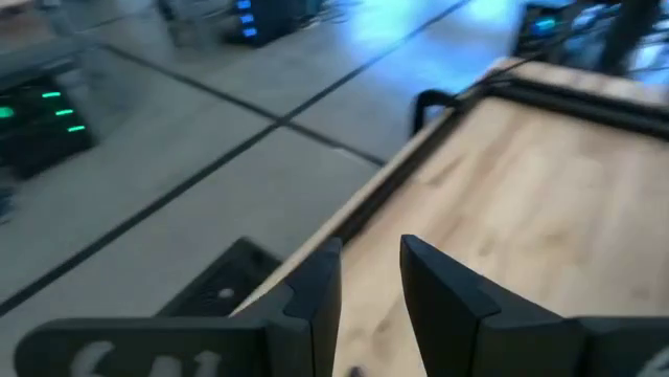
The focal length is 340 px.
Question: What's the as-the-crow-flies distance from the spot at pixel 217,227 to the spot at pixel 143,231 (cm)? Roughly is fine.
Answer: approx 38 centimeters

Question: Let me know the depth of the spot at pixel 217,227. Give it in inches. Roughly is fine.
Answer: 65 inches, roughly.

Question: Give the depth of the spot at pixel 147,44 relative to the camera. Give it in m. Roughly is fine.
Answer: It's 3.70 meters away.

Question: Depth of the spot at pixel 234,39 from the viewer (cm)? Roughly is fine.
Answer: Its depth is about 358 centimeters.

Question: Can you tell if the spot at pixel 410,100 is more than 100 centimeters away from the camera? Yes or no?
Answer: yes

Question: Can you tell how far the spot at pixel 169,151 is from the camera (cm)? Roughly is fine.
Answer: Maybe 219 centimeters.

